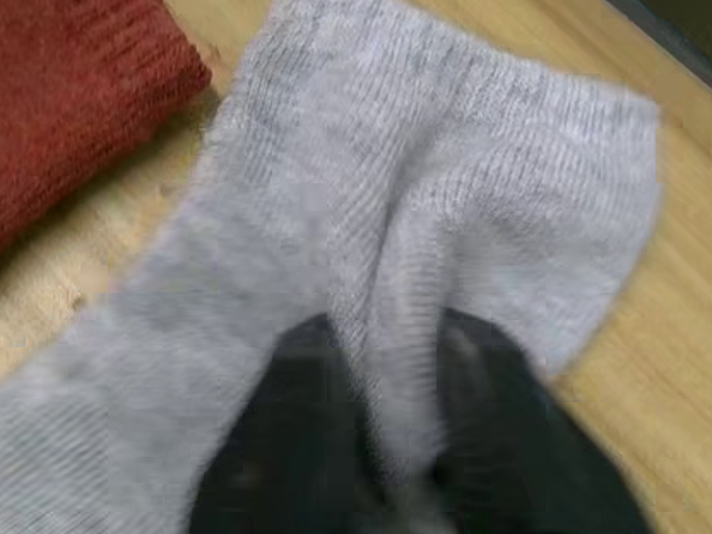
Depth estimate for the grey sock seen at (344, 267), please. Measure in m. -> Roughly 0.098 metres.
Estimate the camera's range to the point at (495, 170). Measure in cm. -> Its depth is about 10.7 centimetres.
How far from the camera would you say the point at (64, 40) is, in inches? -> About 4.5 inches from the camera.
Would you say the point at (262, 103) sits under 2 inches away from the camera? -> No.
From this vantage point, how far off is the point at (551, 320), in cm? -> I'd estimate 11.0 centimetres.
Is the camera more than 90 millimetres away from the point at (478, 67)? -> Yes.
